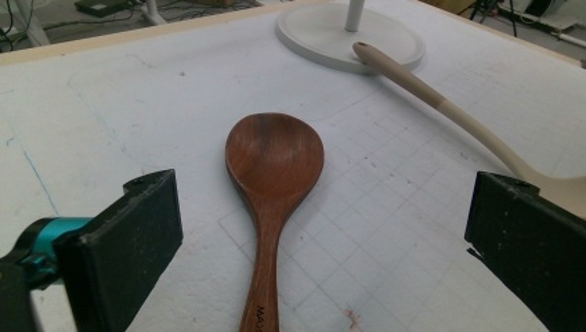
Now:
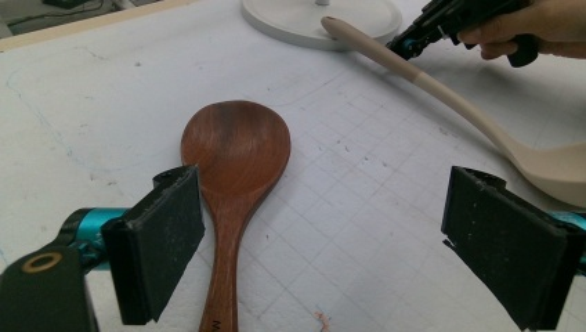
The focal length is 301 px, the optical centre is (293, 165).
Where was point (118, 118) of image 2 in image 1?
[165, 121]
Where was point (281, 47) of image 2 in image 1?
[312, 67]
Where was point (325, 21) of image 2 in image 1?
[356, 46]
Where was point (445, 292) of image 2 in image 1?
[465, 302]
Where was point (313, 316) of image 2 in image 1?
[343, 312]
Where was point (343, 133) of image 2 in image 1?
[370, 150]
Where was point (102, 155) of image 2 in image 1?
[152, 153]
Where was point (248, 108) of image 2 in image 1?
[284, 121]
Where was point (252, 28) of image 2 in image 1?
[285, 48]
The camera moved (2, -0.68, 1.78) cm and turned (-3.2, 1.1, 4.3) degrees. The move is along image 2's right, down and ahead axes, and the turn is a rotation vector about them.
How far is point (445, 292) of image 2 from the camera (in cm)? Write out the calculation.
Same point in image 1: (465, 302)
Lens distortion: small
With the camera's turn undone = (465, 302) rotated by (3.2, -1.1, -4.3) degrees = (463, 268)
Parallax in y = 268 − 292 = -24 px
Pixels from centre = 268 − 165 = 103 px
Depth = (focal length × move down − pixels from centre × move ahead) ÷ parallax = (301 × (-0.68) − 103 × 1.78) ÷ (-24) = (-204.68 − 183.34) ÷ (-24) = -388.02 ÷ (-24) = 16.2 cm
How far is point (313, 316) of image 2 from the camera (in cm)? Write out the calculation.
Same point in image 1: (343, 312)
Lens distortion: small
With the camera's turn undone = (343, 312) rotated by (3.2, -1.1, -4.3) degrees = (346, 288)
Parallax in x = 346 − 313 = 33 px
Pixels from centre = 346 − 293 = 53 px
Depth = (focal length × move right − pixels from centre × move ahead) ÷ parallax = (301 × 2 − 53 × 1.78) ÷ 33 = (602 − 94.34) ÷ 33 = 507.66 ÷ 33 = 15.4 cm
